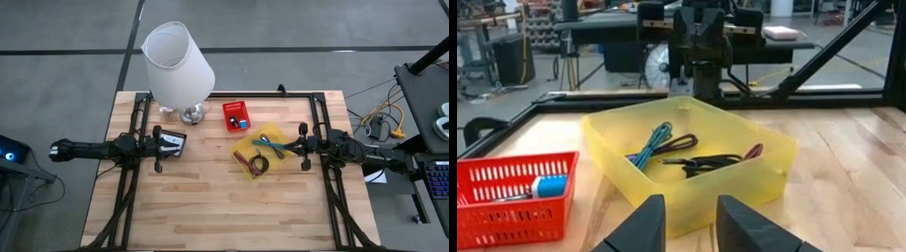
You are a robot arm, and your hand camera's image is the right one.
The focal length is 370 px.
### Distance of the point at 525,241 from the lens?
369 mm

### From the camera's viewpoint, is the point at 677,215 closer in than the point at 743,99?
Yes

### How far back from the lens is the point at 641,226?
80 mm

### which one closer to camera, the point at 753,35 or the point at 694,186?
The point at 694,186

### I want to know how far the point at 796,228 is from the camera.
393 mm

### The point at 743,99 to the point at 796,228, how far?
395 mm

